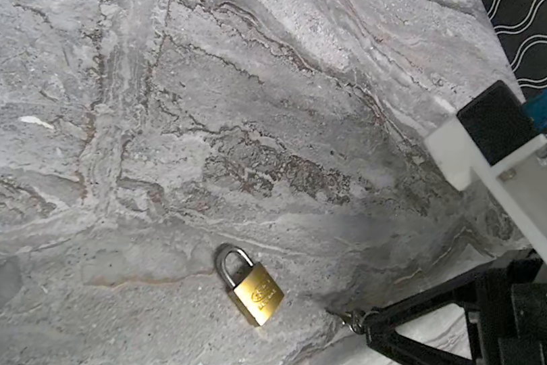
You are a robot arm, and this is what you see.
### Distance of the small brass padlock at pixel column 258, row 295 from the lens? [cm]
approx. 25.0 centimeters

